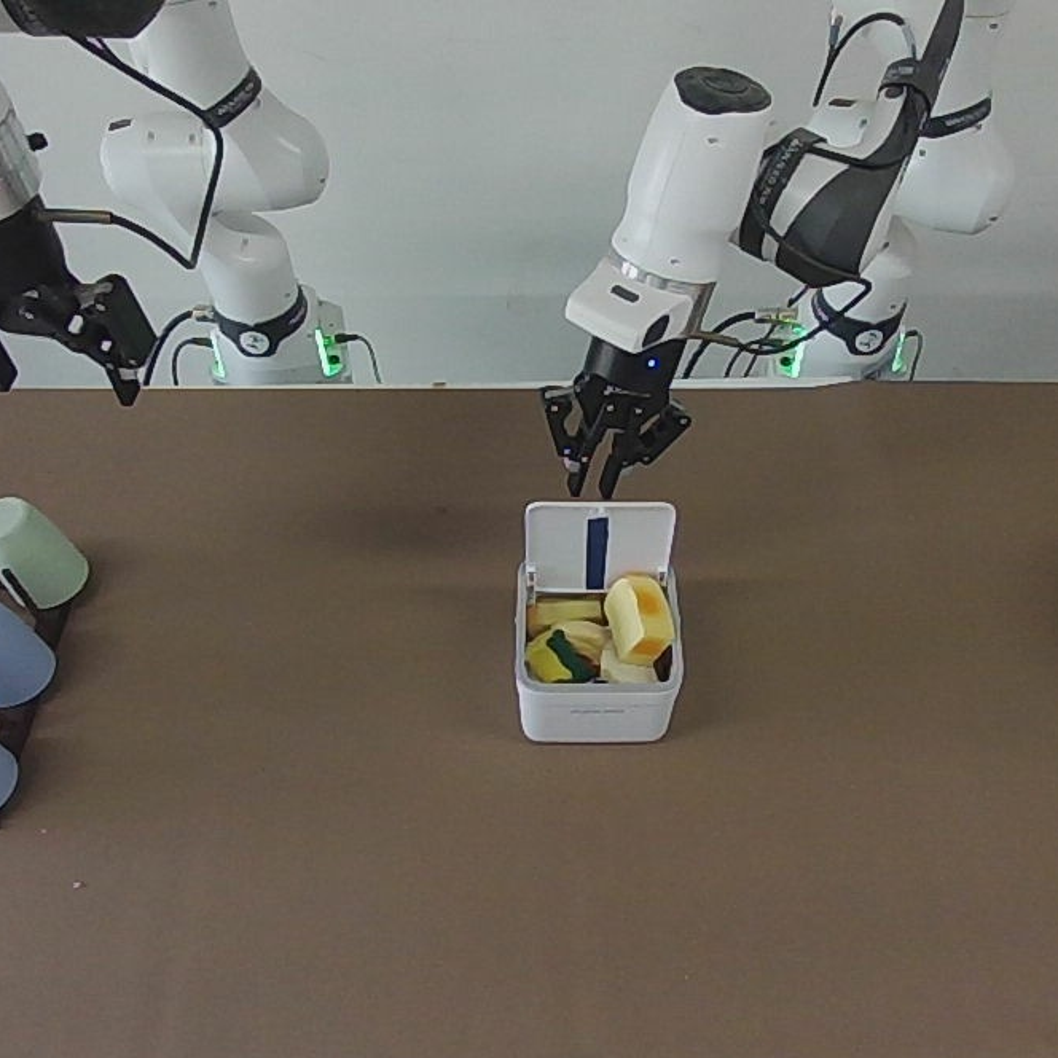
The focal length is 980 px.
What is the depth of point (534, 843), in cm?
89.7
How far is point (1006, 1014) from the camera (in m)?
0.815
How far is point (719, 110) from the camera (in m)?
0.653
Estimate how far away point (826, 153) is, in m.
0.719
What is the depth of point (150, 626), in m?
1.023
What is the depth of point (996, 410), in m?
1.226
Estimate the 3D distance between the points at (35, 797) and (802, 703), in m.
0.740
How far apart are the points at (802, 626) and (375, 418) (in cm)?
57.4
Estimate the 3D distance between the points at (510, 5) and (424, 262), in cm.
48.9
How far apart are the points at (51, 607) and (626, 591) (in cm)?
59.3
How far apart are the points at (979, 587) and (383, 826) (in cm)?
67.8
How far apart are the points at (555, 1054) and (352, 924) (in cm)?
20.4
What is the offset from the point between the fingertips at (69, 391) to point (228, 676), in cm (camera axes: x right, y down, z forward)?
1.9, 23.7, 27.8
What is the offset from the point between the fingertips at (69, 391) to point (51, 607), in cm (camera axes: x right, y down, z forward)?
-16.8, 16.8, 29.2
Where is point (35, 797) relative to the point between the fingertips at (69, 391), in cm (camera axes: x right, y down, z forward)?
-13.2, 34.1, 19.7
